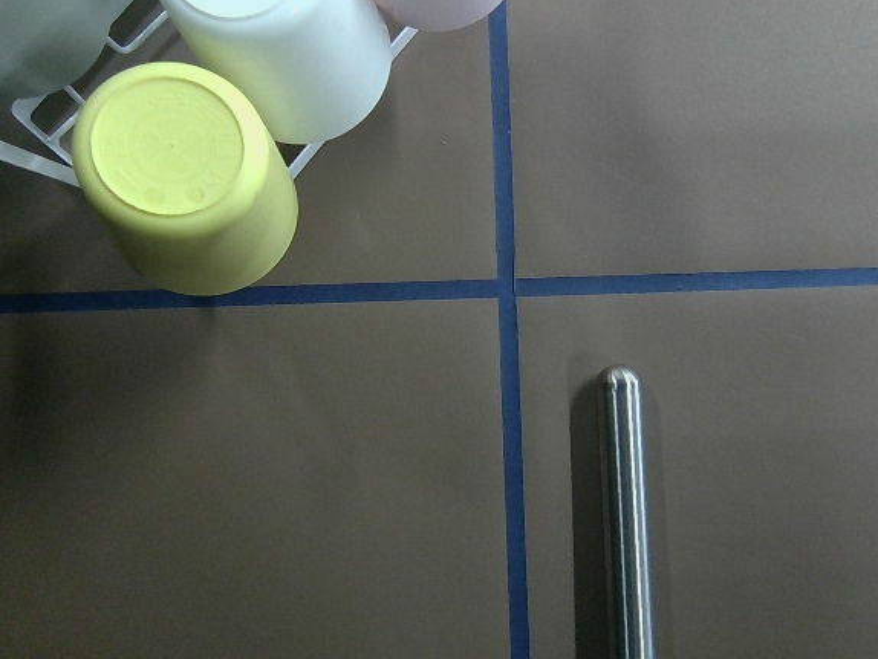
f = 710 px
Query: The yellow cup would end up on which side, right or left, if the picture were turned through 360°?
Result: Left
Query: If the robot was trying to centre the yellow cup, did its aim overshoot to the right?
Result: Yes
